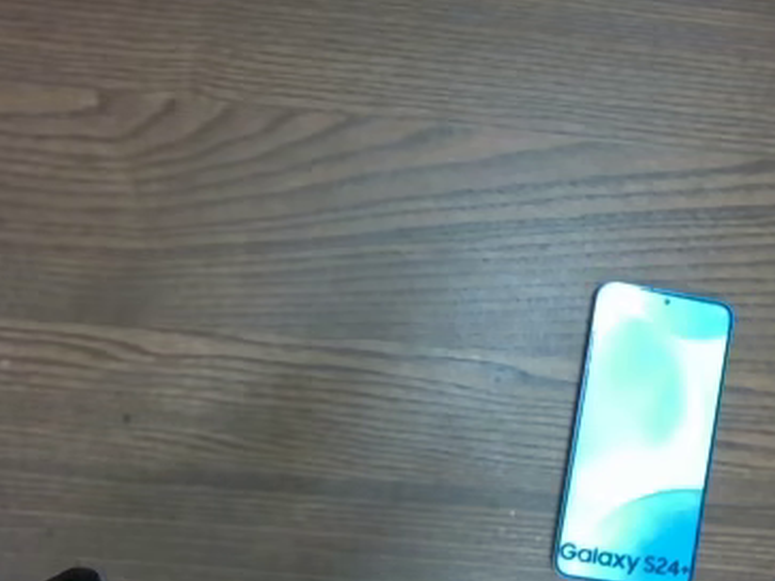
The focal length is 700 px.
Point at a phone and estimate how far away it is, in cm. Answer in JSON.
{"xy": [626, 545], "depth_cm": 36.6}
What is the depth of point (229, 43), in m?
0.365
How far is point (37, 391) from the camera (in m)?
0.354
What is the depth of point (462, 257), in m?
0.371
